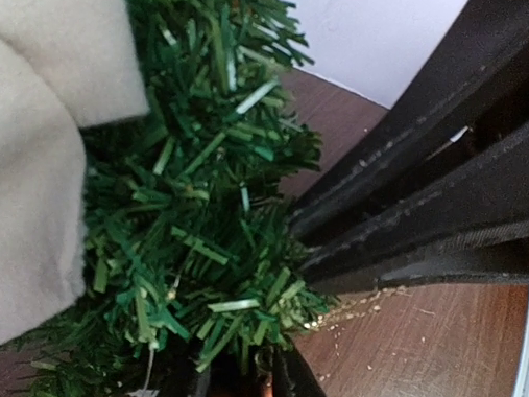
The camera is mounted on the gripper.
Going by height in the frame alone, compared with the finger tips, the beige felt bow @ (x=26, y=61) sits higher.
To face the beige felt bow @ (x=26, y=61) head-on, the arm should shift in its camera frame up.
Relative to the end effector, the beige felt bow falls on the left.
